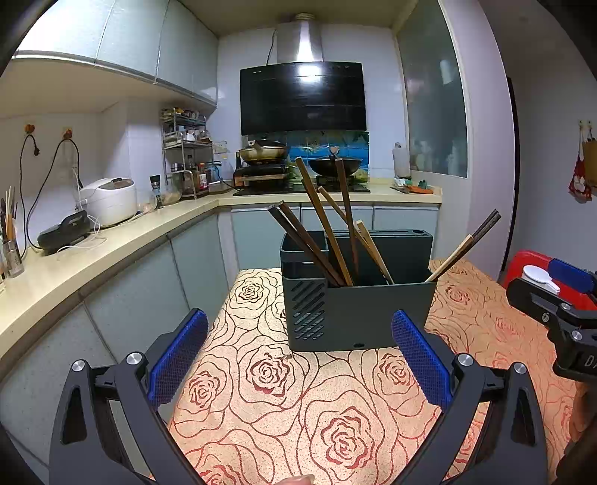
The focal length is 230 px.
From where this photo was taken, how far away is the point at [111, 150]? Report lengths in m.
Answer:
0.855
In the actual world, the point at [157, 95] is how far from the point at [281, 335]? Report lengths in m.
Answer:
1.350
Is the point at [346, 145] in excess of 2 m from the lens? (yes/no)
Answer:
No
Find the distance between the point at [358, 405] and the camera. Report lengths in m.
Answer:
0.223
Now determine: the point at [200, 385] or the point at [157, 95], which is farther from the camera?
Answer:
point at [157, 95]
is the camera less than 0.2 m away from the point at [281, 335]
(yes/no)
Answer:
No
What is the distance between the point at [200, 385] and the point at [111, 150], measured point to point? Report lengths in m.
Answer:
1.277
